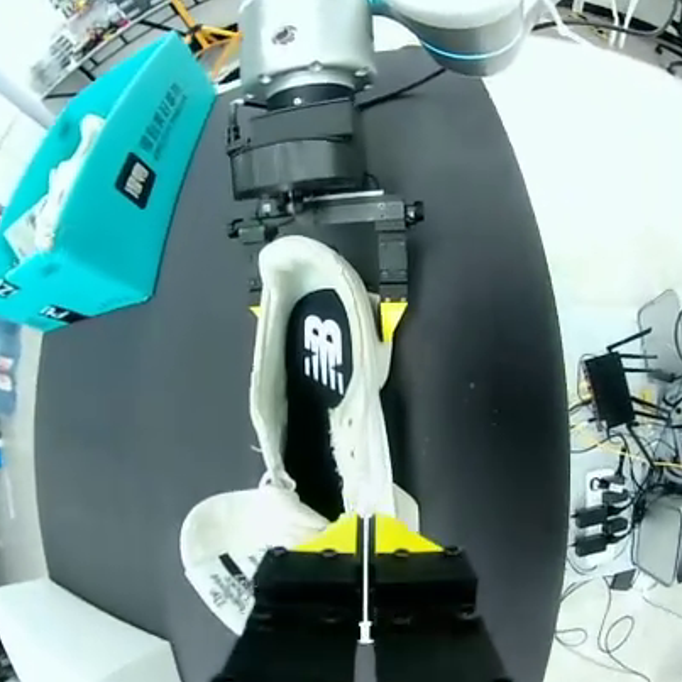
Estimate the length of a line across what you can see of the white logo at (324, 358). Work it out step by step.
Real size ~ 4.5 cm
Edge pixels: (324, 320), (324, 383)
Size in pixels = 383 - 320 = 63 px
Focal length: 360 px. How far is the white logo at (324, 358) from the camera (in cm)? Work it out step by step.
Distance = focal length * real size / size in pixels = 360 * 4.5 / 63 = 25.7 cm
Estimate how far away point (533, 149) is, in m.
1.08
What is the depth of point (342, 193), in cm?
21.1
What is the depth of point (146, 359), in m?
0.34
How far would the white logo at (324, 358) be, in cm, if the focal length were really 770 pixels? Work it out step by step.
Distance = focal length * real size / size in pixels = 770 * 4.5 / 63 = 55.0 cm
